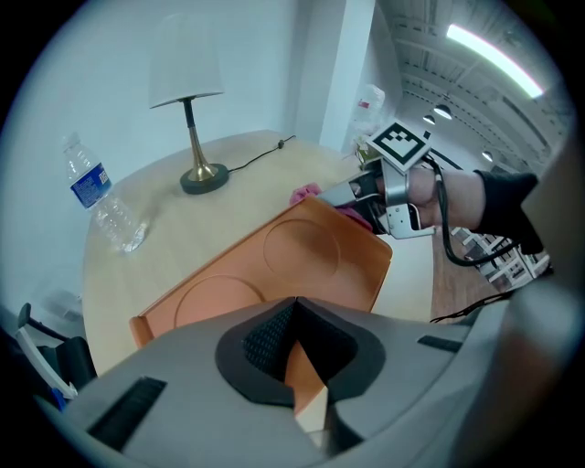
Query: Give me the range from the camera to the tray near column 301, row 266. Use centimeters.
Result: 12.9
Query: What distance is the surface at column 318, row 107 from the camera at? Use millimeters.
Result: 784
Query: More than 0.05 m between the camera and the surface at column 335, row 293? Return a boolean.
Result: True
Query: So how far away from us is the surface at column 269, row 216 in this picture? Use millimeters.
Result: 271
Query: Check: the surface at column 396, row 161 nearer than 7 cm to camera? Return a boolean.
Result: False
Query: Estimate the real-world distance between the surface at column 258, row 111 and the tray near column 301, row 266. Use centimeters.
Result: 97.0
